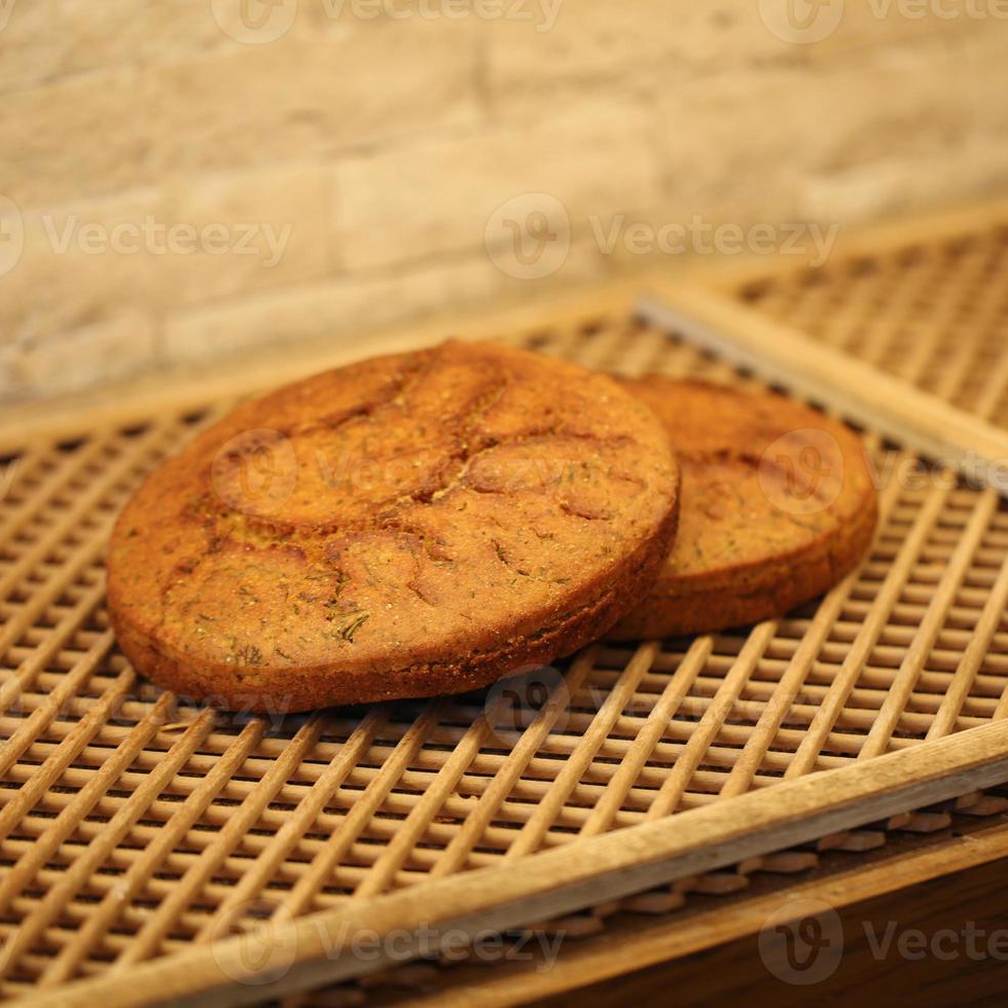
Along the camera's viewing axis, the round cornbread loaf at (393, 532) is 68.9 cm out.
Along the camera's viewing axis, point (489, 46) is 88.5 cm out.
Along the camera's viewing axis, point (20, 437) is 83.1 cm out.
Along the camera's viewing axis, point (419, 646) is 66.1 cm out.
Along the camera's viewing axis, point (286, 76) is 85.5 cm out.
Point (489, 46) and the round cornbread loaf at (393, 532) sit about 27.1 cm from each other.
